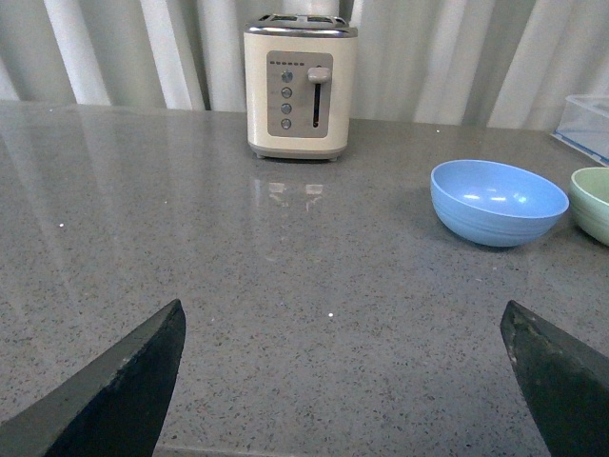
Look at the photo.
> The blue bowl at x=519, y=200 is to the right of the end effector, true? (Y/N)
Y
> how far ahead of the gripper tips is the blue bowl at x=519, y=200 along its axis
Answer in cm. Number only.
32.1
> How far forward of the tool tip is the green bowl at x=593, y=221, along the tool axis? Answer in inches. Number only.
10.7
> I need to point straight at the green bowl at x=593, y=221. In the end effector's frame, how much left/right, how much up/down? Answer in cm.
right 29.7; down 11.7
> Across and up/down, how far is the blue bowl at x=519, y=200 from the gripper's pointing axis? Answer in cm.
right 24.1; down 11.6
